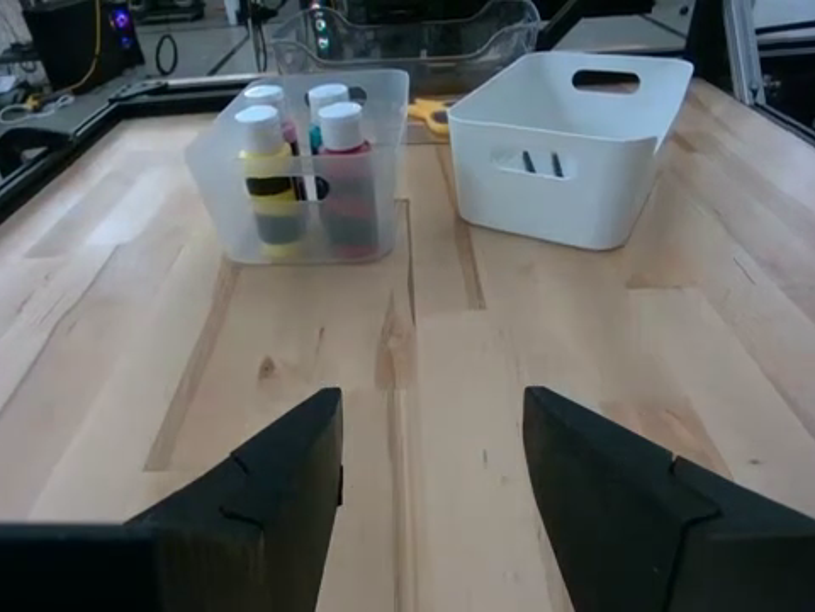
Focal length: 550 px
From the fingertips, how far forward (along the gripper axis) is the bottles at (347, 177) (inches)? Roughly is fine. around 10 inches
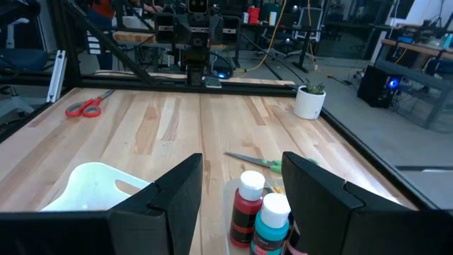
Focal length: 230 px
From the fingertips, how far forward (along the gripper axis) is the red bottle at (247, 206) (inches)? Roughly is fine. around 4 inches
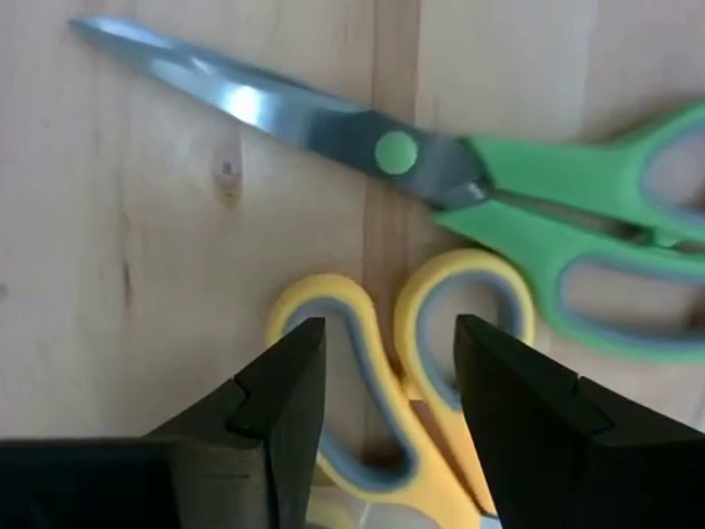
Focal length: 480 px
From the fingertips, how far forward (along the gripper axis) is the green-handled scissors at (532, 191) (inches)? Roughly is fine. around 1 inch
